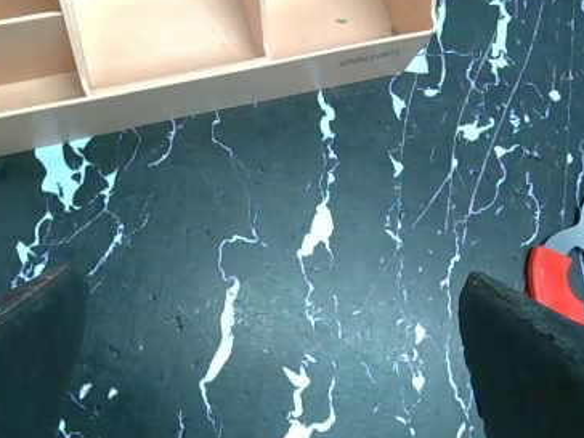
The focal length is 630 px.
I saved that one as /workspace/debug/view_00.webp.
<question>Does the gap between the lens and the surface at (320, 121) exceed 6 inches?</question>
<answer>yes</answer>
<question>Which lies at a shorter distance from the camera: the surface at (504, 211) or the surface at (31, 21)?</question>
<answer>surface at (31, 21)</answer>
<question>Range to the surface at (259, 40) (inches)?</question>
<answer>11.0</answer>
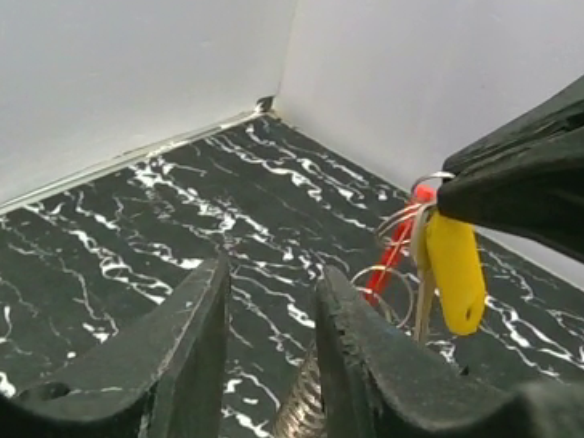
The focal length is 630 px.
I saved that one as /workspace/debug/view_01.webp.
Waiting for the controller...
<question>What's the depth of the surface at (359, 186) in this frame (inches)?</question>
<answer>31.8</answer>
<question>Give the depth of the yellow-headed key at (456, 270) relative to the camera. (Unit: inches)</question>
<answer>7.9</answer>
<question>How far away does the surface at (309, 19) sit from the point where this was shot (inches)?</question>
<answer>35.1</answer>
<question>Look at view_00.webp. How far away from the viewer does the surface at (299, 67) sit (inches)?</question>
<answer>11.3</answer>
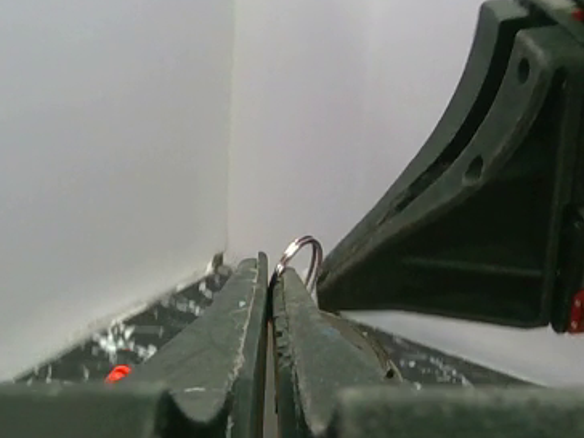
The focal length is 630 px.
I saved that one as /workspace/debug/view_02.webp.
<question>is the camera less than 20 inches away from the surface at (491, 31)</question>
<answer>yes</answer>
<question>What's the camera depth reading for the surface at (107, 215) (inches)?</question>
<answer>33.3</answer>
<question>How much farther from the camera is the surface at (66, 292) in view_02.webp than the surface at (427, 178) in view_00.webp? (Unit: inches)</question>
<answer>19.4</answer>
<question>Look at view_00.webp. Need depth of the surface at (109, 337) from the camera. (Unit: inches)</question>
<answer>10.9</answer>
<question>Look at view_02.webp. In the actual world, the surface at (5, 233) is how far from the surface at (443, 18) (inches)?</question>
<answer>23.0</answer>
